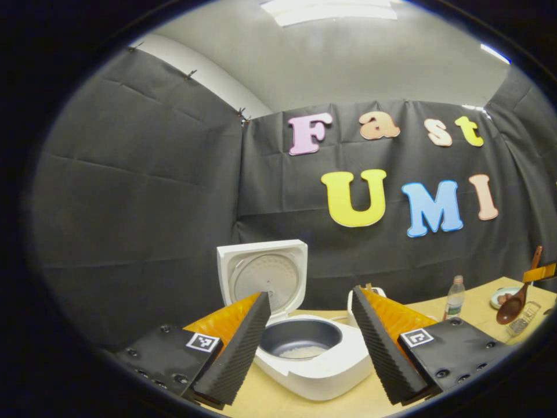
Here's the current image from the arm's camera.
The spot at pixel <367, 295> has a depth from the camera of 11.8 centimeters.
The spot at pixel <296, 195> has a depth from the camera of 103.3 centimeters.
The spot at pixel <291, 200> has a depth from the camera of 103.9 centimeters.
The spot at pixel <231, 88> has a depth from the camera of 204.7 centimeters.
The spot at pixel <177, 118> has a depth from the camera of 79.9 centimeters.
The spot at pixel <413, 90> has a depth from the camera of 155.2 centimeters.
